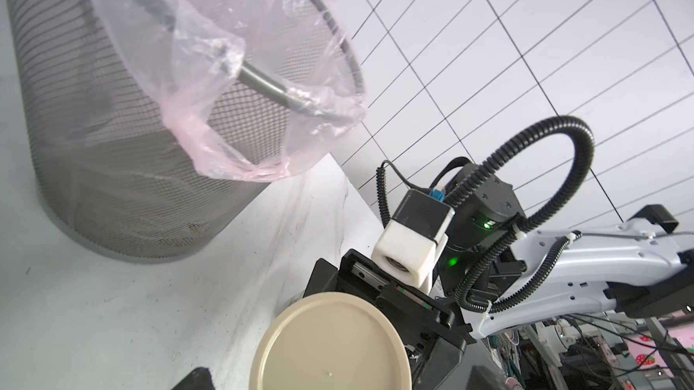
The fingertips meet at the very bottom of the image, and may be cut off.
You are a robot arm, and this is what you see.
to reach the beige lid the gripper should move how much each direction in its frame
2 millimeters left / 34 millimeters down / 23 millimeters forward
